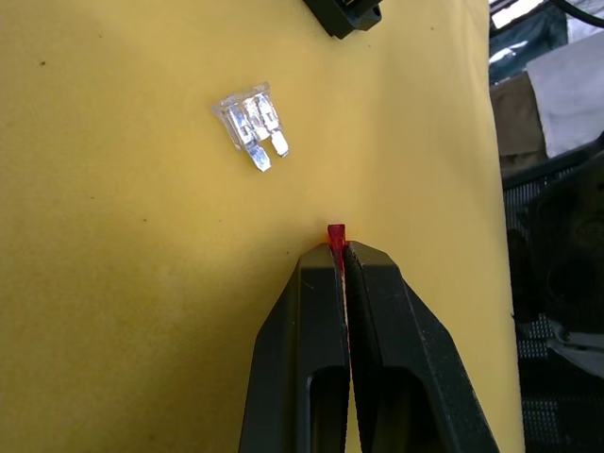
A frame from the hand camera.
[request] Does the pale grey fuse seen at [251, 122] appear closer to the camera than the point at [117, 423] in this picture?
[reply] no
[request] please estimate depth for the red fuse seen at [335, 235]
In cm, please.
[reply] Depth: 11 cm.
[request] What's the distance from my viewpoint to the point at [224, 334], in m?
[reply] The depth is 0.08 m.
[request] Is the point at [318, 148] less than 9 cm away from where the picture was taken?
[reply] no
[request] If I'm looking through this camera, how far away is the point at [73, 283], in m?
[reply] Estimated at 0.07 m.
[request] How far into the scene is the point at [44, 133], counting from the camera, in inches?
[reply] I'd estimate 3 in.
